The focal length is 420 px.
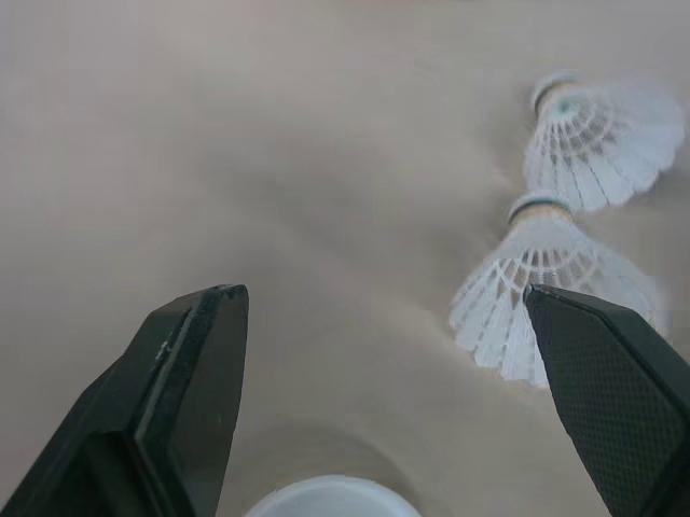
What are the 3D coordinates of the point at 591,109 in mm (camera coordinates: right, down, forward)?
(123, -76, 210)

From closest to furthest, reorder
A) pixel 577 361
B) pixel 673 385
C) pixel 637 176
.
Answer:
pixel 673 385
pixel 577 361
pixel 637 176

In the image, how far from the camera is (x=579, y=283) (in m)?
0.157

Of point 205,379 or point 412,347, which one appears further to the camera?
point 412,347

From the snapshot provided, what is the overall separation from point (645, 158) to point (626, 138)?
0.013 m

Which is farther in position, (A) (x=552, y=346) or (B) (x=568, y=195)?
(B) (x=568, y=195)

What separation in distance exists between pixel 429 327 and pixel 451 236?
47mm

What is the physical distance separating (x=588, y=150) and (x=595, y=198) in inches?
0.97

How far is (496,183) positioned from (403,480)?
14.6cm

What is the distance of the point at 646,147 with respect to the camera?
20.0 cm

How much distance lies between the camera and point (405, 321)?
163mm

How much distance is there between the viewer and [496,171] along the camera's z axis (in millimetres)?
217

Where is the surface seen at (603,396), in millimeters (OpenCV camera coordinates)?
(44, 23, 71)

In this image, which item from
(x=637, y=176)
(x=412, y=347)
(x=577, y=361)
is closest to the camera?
(x=577, y=361)

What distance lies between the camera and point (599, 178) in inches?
7.91

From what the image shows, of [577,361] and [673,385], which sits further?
[577,361]

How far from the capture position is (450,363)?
0.155 metres

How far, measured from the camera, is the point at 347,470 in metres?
0.131

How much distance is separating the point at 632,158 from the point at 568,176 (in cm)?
3.0

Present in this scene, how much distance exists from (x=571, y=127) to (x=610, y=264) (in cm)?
8.0

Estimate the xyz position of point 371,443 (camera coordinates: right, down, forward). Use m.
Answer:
(0.008, 0.059, 0.136)

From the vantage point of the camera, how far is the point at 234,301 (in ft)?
0.292

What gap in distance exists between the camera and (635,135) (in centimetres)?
20.3
